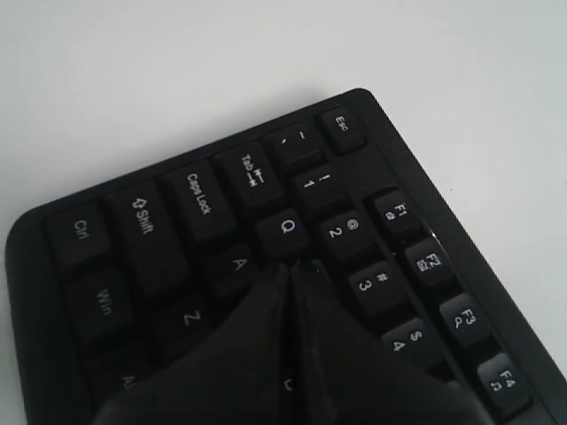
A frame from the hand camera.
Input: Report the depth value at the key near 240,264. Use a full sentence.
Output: Along the camera's viewing axis, the key near 240,264 is 13.4 cm out.
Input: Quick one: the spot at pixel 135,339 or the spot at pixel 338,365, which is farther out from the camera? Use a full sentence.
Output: Of the two, the spot at pixel 338,365 and the spot at pixel 135,339, the farther is the spot at pixel 135,339.
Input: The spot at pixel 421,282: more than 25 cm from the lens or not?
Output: no
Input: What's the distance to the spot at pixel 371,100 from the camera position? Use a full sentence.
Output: Along the camera's viewing axis, the spot at pixel 371,100 is 16.5 cm out.
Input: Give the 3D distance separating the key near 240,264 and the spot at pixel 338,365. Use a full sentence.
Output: Taking depth into account, the key near 240,264 and the spot at pixel 338,365 are 7.1 cm apart.
